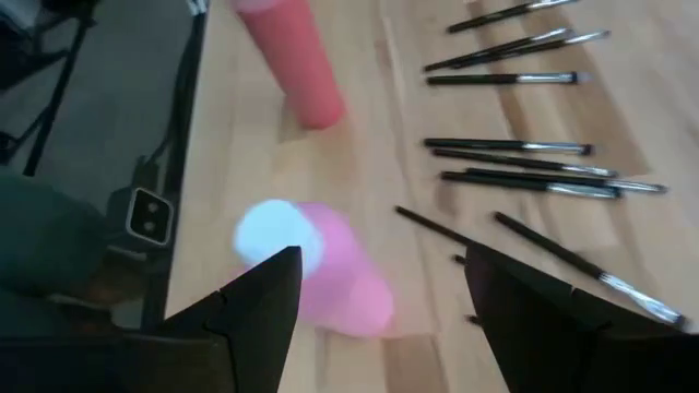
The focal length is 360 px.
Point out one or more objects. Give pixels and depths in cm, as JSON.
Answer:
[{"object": "bottle", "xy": [317, 268], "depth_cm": 14.2}]

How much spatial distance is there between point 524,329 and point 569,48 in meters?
0.342

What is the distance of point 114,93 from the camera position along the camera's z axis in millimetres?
1760

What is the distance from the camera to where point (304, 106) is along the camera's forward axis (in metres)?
0.320

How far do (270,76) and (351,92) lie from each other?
0.103 metres

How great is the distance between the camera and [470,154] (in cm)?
30.0

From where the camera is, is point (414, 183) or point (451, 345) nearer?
point (451, 345)

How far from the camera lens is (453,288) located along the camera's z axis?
0.854 ft

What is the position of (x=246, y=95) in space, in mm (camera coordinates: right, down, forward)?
(-124, -114, 395)

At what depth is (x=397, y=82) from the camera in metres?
0.355

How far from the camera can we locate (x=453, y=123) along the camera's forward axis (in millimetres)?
320

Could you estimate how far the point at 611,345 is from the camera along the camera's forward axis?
0.054m

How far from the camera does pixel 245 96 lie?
39.4 centimetres

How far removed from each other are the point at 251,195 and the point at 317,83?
0.121 m

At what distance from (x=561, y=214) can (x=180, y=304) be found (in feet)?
1.050

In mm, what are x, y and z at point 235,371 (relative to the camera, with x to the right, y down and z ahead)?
(-21, 30, 60)

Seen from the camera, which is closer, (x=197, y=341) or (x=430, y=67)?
(x=197, y=341)

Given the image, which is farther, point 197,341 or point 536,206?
point 536,206
